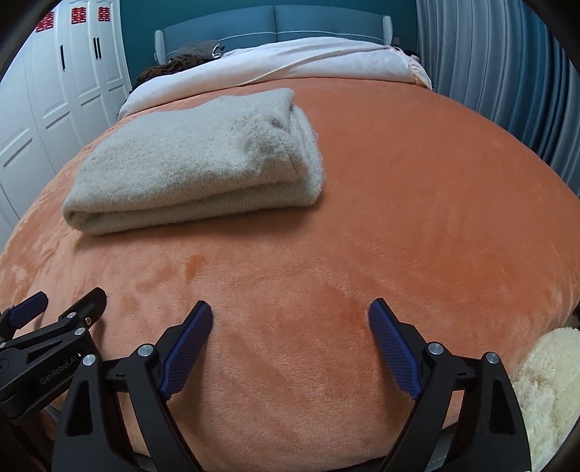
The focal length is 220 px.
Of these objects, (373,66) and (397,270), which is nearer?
(397,270)

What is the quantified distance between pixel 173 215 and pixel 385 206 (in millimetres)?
173

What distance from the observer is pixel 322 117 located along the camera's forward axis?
0.35 meters

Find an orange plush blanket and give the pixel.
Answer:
(398, 217)

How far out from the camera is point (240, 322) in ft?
0.37

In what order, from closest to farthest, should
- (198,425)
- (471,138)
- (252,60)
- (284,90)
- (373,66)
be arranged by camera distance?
(198,425), (284,90), (471,138), (252,60), (373,66)

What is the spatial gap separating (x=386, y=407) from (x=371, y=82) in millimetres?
1097

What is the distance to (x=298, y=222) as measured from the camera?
0.17 m

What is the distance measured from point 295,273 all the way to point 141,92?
115.1 centimetres

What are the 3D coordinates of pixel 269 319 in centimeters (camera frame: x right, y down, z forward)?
(-1.2, 4.0, 11.5)

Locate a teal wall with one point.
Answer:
(141, 36)

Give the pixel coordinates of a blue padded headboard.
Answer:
(275, 21)

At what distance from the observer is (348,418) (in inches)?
3.18

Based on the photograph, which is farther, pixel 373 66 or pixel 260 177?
pixel 373 66

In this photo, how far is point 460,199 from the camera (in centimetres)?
18.3

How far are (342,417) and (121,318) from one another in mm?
144

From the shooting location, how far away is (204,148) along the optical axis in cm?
15.1

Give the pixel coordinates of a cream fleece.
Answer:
(547, 381)

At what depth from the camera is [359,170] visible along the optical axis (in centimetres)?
21.5

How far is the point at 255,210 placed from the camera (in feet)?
0.55

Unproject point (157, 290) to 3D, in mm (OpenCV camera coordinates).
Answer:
(-89, 30, 127)
